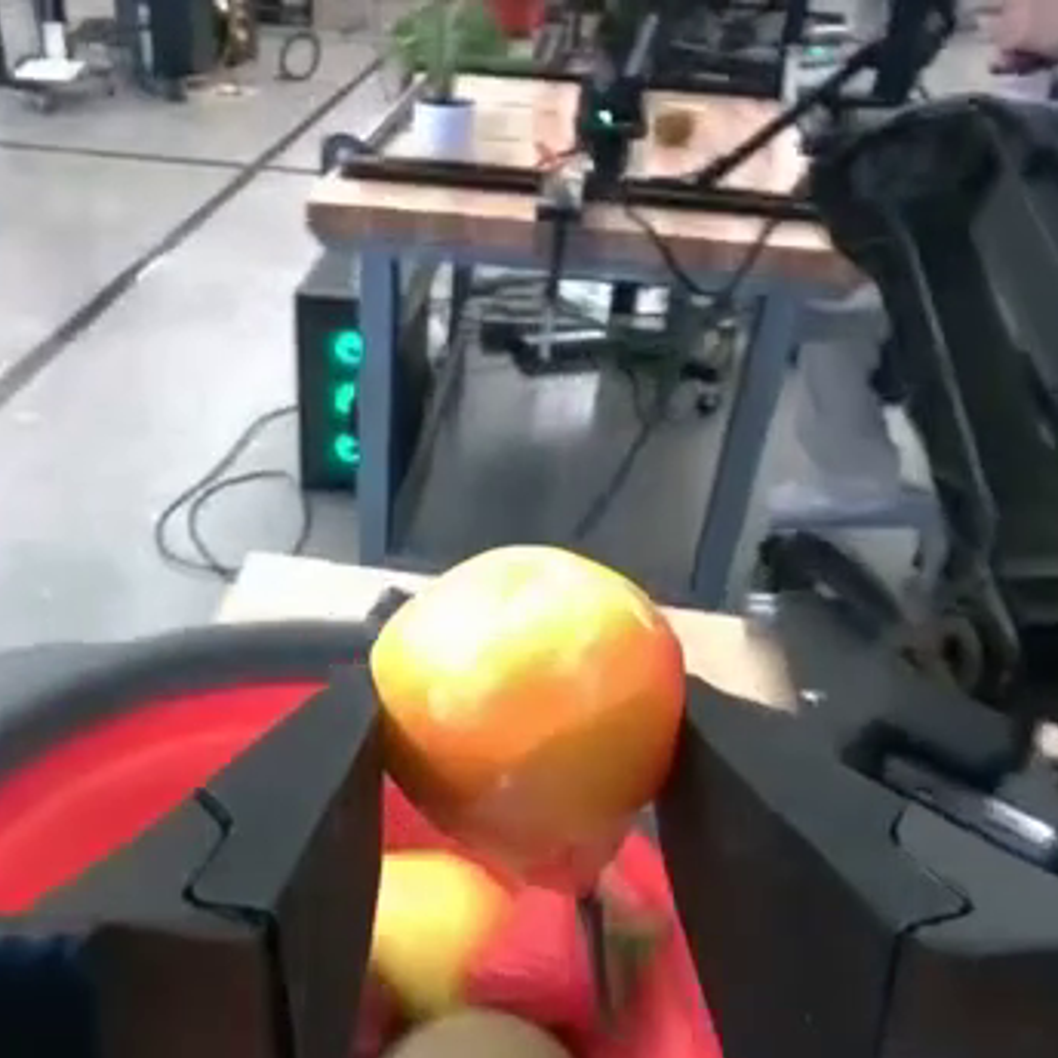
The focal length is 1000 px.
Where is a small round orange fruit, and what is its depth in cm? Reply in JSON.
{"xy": [527, 656], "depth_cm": 9.2}
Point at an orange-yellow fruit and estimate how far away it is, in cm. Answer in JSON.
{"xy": [438, 911], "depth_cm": 24.3}
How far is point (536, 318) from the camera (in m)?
2.51
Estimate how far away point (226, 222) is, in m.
3.69
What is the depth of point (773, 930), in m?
0.07
